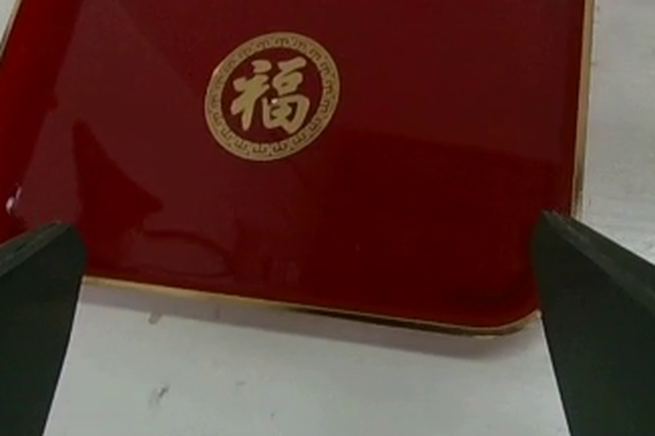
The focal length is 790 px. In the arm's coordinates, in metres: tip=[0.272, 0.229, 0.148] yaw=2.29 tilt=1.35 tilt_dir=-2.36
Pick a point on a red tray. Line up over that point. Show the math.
Red tray: pixel (316, 101)
Spot straight below the gripper: (423, 361)
Error right in the image: about -0.034 m
Error up in the image: about 0.100 m
Image right, in the arm's axes = (cos(yaw), sin(yaw)) = (cos(2.29), sin(2.29)) = (-0.659, 0.752)
Image up, in the arm's axes = (-sin(yaw), cos(yaw)) = (-0.752, -0.659)
Move = error right * image right + error up * image up = -0.034 * (-0.659, 0.752) + 0.100 * (-0.752, -0.659) = (-0.053, -0.091) m
Goal = tip + move = (0.272, 0.229) + (-0.053, -0.091) = (0.219, 0.138) m
Length of the move = sqrt((-0.053)^2 + (-0.091)^2) = 0.105 m
Already lined up (within 0.02 m)? 0.105 >= 0.02, so no
